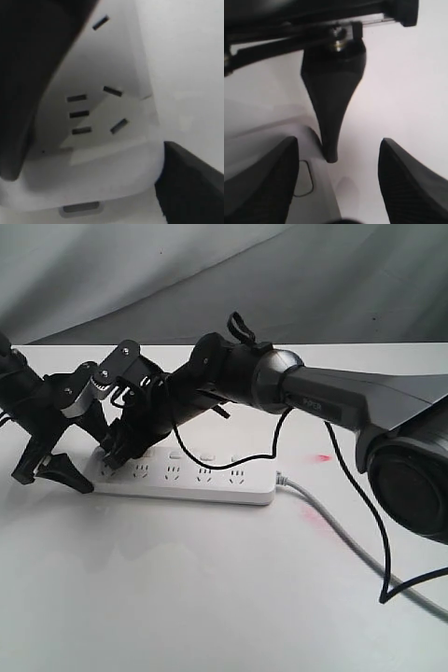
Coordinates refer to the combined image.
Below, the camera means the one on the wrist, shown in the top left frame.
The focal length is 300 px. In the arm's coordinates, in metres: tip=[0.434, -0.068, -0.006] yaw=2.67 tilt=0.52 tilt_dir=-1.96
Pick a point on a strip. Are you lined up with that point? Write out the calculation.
Strip: pixel (119, 126)
Spot straight below the gripper: (72, 175)
Offset right in the image: about 0.017 m
Offset up in the image: about 0.019 m
Image right, in the arm's axes = (cos(yaw), sin(yaw)) = (cos(2.67), sin(2.67)) = (-0.891, 0.454)
Image up, in the arm's axes = (-sin(yaw), cos(yaw)) = (-0.454, -0.891)
Move = offset right * image right + offset up * image up = 0.017 * (-0.891, 0.454) + 0.019 * (-0.454, -0.891) = (-0.024, -0.009) m
Goal = tip + move = (0.434, -0.068) + (-0.024, -0.009) = (0.410, -0.077) m
Length of the move = sqrt((-0.024)^2 + (-0.009)^2) = 0.026 m
Lined up (within 0.02 m)? 0.026 >= 0.02, so no
